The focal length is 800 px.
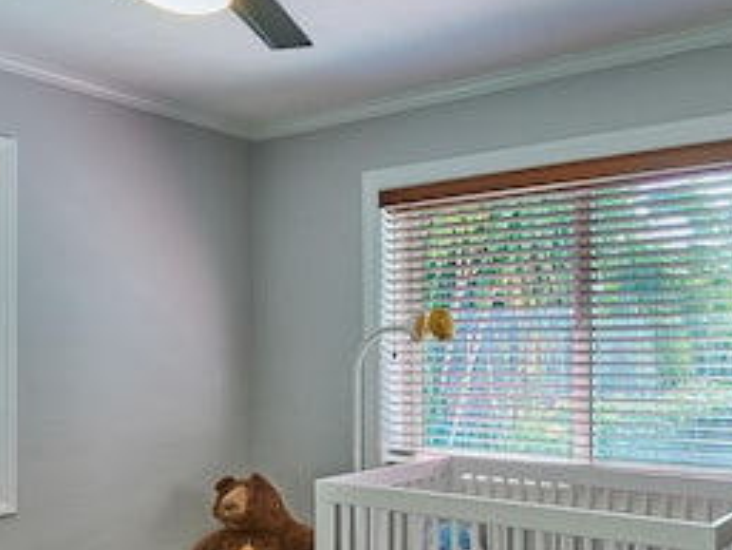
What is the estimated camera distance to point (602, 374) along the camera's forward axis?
287 cm

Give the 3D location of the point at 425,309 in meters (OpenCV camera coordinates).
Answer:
(0.28, 0.16, 3.46)

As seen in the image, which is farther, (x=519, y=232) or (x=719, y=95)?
(x=519, y=232)

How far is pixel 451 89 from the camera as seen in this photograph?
11.0 feet

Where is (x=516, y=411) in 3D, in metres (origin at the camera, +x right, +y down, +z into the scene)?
(0.61, 0.55, 3.10)

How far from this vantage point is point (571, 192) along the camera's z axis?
303 cm

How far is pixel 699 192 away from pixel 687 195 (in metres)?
0.04

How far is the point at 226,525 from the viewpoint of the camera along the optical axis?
3.42 meters

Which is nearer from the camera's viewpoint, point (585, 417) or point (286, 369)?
point (585, 417)

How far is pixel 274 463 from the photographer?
390 centimetres

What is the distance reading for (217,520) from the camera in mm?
3496

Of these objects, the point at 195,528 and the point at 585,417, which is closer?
the point at 585,417

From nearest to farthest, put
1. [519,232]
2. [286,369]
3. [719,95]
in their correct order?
[719,95], [519,232], [286,369]

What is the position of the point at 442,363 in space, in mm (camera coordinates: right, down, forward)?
(345, 388, 3397)

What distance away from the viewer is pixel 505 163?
10.4 feet

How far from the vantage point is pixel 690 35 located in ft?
8.78

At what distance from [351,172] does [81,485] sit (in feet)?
5.66

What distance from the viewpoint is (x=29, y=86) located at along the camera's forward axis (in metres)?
3.38

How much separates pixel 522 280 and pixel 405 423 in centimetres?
84

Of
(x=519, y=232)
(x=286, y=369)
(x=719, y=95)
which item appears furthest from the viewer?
(x=286, y=369)

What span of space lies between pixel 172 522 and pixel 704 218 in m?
2.57

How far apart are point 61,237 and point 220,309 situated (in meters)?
0.79

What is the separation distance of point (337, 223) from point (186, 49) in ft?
3.29
